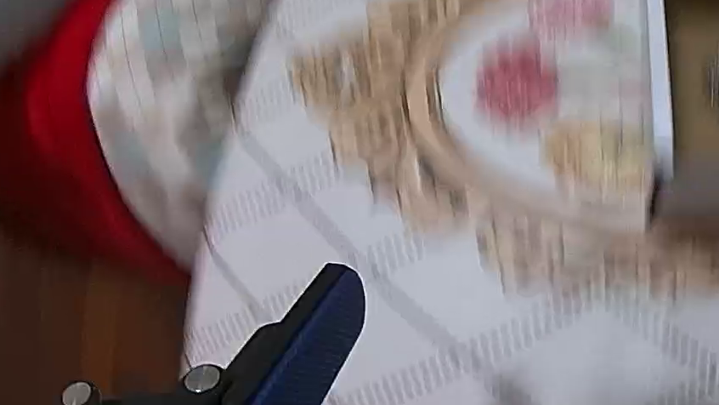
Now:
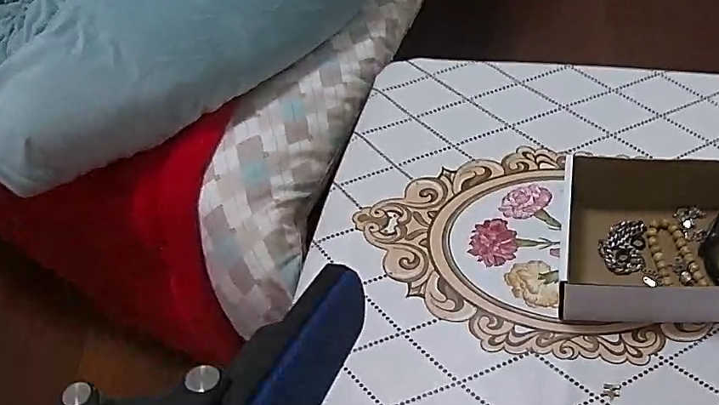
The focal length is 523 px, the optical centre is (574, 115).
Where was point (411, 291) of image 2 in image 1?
[378, 184]
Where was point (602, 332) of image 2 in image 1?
out of view
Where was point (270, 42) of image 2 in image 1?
out of view
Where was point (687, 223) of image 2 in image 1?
out of view
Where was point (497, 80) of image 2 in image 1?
out of view
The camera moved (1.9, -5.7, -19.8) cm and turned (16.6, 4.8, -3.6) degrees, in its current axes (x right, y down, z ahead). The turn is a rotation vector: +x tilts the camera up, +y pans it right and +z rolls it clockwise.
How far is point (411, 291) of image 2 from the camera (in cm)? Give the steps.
Same point in image 1: (378, 184)
Lens distortion: too large to triangulate
Estimated depth: about 40.4 cm
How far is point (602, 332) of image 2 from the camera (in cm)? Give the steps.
Same point in image 1: out of view, so can't triangulate
Estimated depth: about 39.0 cm
